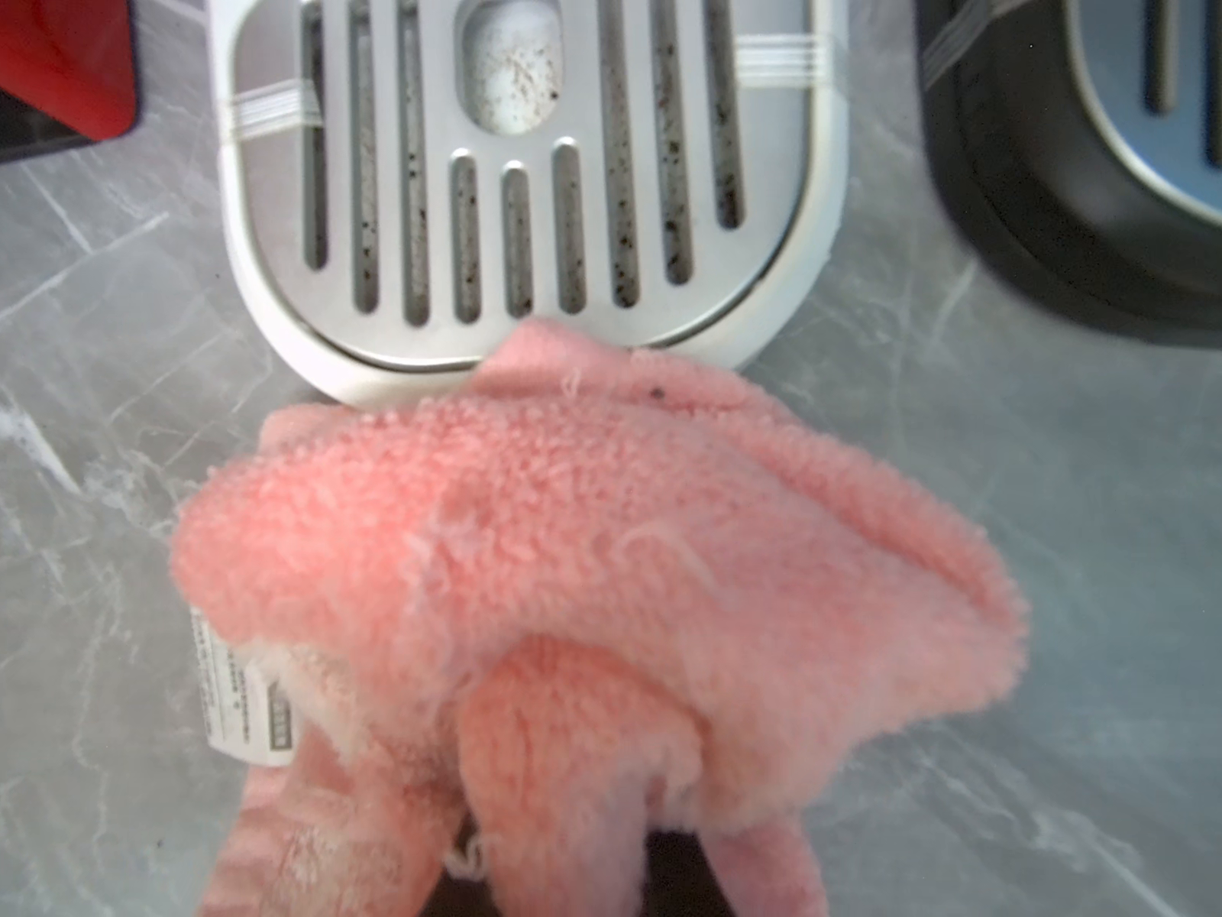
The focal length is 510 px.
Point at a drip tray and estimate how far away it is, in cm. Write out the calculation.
Position in the image: (328, 377)
Edges: (221, 202), (844, 202)
Size in the image = 844 − 221 = 623 px
Actual size ≈ 12.1 cm
Depth = focal length × actual size ÷ size in the image = 510 × 12.1 ÷ 623 = 9.9 cm
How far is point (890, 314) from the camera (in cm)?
10.9
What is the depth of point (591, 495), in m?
0.069
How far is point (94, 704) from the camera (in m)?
0.118
